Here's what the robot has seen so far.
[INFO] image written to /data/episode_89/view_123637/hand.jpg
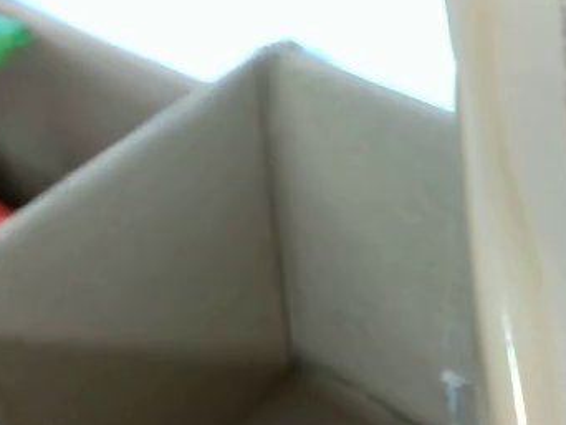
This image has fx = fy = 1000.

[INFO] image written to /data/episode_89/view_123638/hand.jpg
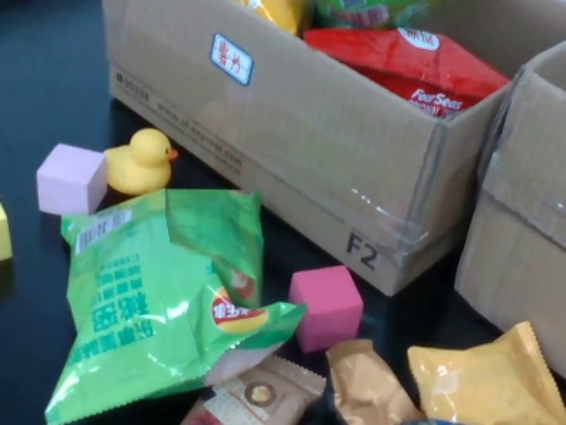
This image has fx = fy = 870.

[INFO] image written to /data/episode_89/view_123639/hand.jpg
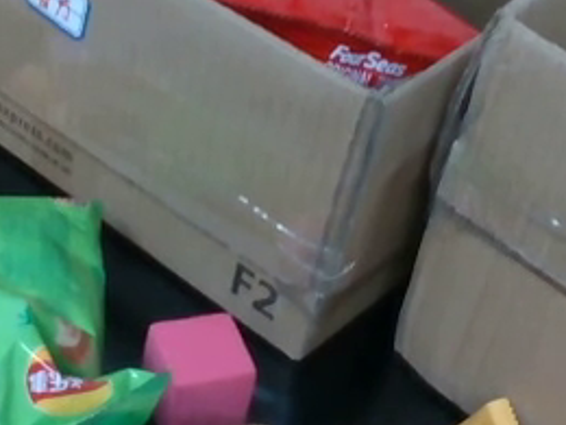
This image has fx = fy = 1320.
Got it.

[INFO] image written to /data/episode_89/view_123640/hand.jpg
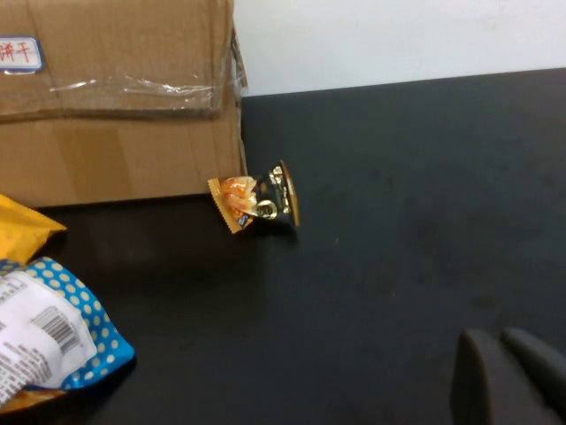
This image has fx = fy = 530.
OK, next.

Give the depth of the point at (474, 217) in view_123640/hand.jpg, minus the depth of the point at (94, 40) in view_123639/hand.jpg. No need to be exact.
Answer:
-10 centimeters
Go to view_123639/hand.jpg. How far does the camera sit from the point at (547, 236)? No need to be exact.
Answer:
about 52 centimeters
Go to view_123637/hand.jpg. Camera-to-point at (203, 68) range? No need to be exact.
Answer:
about 45 centimeters
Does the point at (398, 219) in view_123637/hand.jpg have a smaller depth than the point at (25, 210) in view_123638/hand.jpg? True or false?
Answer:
true
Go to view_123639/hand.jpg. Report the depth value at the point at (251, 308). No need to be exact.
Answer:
about 60 centimeters
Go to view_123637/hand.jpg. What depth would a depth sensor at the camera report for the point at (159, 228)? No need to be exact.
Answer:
about 37 centimeters
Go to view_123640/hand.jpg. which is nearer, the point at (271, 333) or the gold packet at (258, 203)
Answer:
the point at (271, 333)
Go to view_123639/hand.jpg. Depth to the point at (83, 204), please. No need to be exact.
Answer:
about 60 centimeters
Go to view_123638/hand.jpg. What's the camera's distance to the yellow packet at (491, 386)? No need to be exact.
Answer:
about 52 centimeters
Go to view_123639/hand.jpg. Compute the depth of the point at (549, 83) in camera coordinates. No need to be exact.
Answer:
about 49 centimeters
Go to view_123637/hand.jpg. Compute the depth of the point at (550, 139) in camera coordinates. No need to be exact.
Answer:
about 14 centimeters
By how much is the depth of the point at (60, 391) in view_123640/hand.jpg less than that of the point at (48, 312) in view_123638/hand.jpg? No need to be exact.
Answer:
21 centimeters
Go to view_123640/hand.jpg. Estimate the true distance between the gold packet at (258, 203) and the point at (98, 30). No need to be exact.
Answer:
about 18 centimeters
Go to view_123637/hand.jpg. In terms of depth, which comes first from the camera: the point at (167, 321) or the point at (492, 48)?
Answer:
the point at (492, 48)
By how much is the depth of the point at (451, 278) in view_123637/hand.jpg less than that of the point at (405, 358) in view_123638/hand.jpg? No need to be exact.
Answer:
17 centimeters
